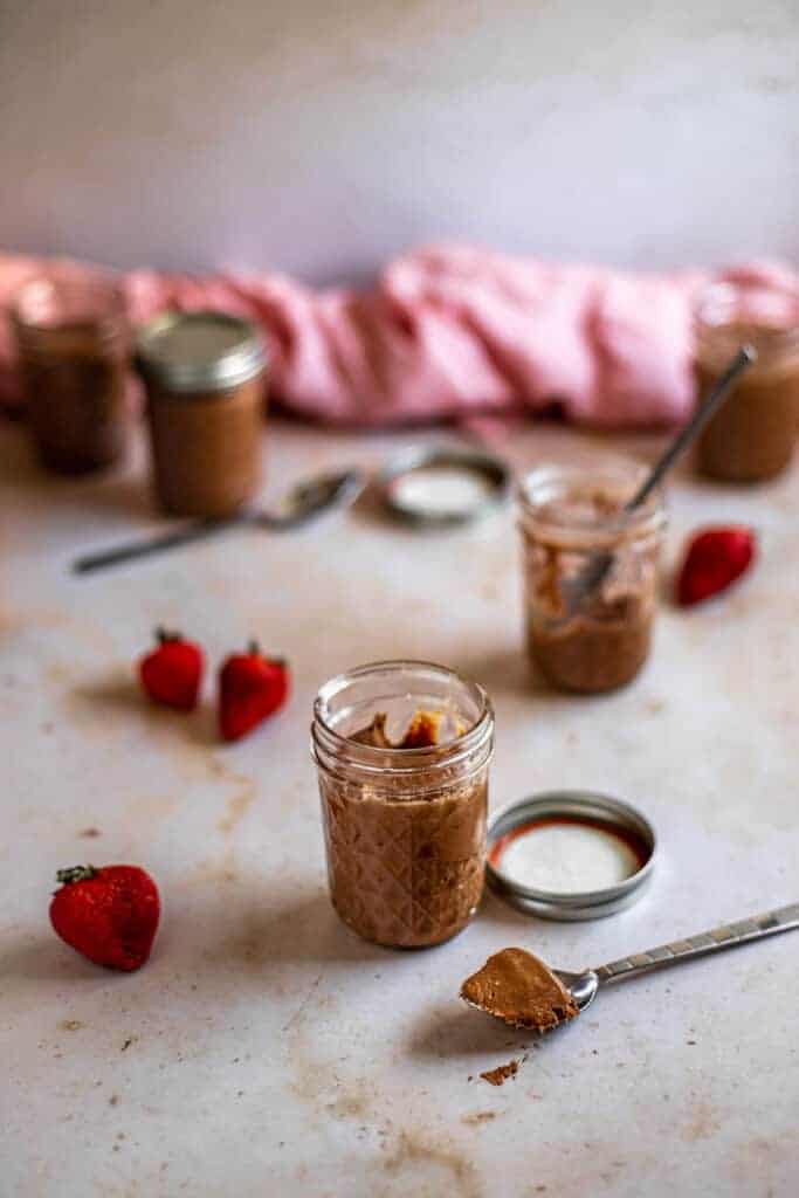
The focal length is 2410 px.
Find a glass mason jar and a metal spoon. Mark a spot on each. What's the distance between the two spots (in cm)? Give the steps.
Glass mason jar: at (403, 803), depth ≈ 93.8 cm
Metal spoon: at (273, 521), depth ≈ 126.9 cm
Offset across the image ≈ 13.8 cm
Depth offset = 126.9 − 93.8 = 33.1 cm
Distance = √(offset across the image² + depth offset²) = √(13.8² + 33.1²) = 35.9 cm
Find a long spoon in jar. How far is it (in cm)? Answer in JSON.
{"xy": [653, 480], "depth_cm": 110.5}
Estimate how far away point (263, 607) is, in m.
1.190
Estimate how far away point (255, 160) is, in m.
1.368
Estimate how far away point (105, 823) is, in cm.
103.5
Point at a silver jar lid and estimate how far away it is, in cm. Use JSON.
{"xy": [570, 854], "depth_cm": 100.4}
